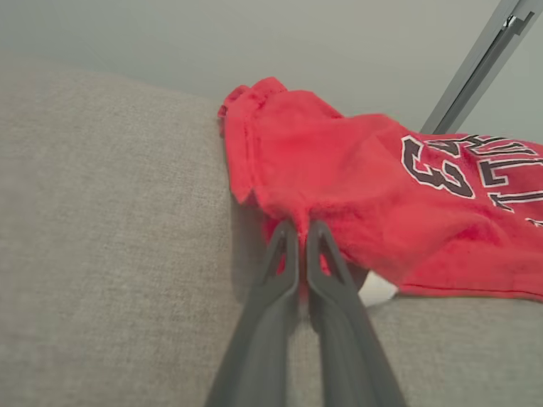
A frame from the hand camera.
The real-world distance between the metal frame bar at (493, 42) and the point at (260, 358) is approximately 629 mm.
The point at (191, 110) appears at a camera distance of 257 mm.
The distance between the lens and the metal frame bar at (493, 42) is 504 mm.
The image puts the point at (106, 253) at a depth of 145 mm.
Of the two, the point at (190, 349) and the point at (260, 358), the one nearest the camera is the point at (260, 358).
